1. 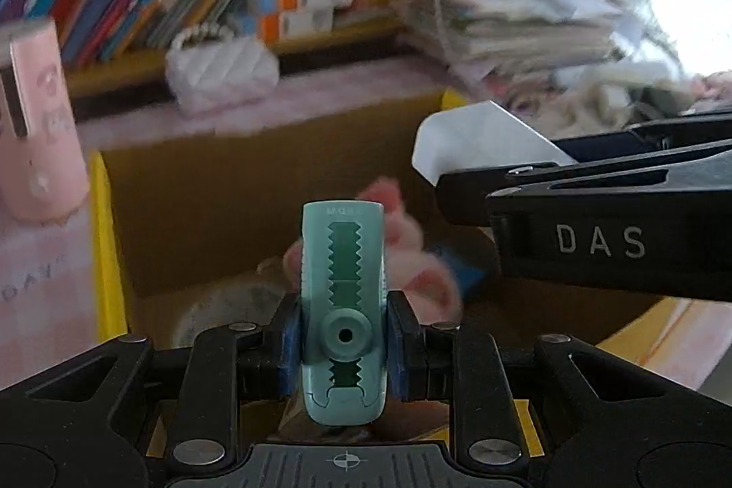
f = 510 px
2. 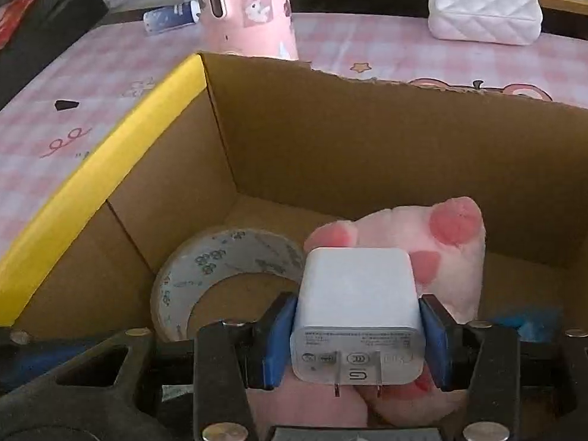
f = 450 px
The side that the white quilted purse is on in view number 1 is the left.
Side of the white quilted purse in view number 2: right.
